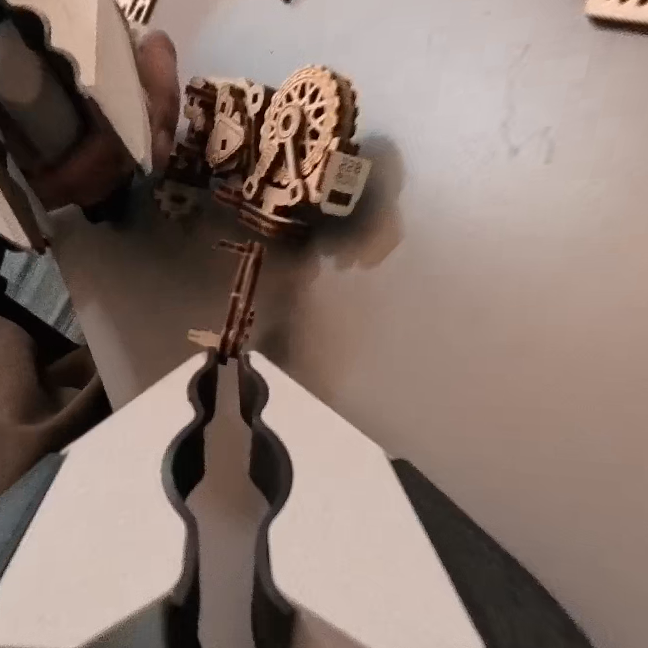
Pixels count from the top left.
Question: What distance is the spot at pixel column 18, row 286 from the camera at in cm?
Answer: 100

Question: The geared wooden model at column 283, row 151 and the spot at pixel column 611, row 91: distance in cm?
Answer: 8

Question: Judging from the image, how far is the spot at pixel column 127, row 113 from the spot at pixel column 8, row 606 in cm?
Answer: 13

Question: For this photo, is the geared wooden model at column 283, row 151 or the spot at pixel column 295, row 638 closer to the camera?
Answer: spot at pixel column 295, row 638

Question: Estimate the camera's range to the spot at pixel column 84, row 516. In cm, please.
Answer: 7

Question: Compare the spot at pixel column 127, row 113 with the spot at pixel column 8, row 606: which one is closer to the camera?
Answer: spot at pixel column 8, row 606

